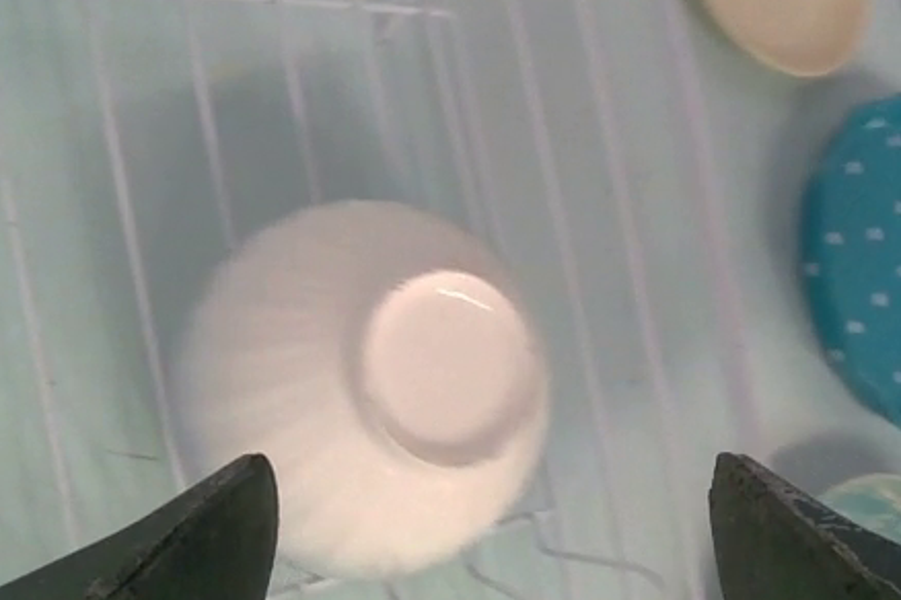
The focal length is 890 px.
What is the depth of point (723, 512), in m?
0.14
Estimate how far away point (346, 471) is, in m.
0.22
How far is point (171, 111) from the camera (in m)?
0.29
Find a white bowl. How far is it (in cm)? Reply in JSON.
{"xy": [361, 362], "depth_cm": 21.8}
